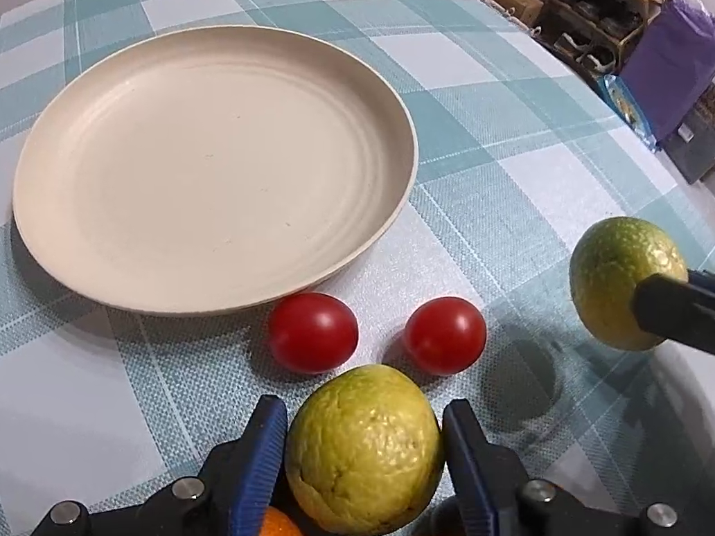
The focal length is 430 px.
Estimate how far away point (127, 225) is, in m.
0.18
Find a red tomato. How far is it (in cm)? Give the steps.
Location: (312, 327)
Opposite edges: (268, 333), (358, 333)
Size in the image = 358 - 268 = 90 px
Actual size ≈ 3.4 cm
Distance from the camera = focal length · actual size / size in the image = 430 · 3.4 / 90 = 16.2 cm
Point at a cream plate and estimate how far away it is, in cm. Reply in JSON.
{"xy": [215, 168], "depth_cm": 21.1}
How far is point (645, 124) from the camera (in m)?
0.97
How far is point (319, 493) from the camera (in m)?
0.11
